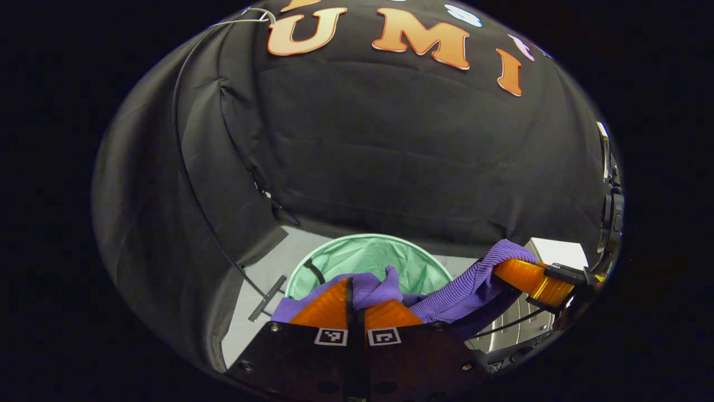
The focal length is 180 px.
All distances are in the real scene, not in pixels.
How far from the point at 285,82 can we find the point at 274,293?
0.915 m

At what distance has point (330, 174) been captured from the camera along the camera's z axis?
2.354ft

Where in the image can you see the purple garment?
[385,288]

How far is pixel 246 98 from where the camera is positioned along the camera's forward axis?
520 millimetres

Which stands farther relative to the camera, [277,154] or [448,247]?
[448,247]

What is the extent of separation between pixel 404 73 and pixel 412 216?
0.677 m

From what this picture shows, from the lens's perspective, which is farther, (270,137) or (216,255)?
(270,137)

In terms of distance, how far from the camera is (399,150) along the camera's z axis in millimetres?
610

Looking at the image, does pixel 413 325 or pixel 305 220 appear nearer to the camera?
pixel 413 325

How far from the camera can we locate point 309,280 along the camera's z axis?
0.336m

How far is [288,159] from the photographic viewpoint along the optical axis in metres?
0.708

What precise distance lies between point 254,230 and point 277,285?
30.5 cm

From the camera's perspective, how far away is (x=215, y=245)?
1.748 ft

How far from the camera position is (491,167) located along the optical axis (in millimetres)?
559

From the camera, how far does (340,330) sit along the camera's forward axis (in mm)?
73

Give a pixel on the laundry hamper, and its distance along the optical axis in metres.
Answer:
(368, 257), 0.441 metres

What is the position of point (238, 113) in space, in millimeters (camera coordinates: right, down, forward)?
(-502, -440, 544)

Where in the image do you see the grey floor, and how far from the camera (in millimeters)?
[245, 317], 456 millimeters

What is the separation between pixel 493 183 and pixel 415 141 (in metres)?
0.407

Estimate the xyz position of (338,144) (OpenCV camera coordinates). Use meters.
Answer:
(-0.064, -0.251, 0.630)
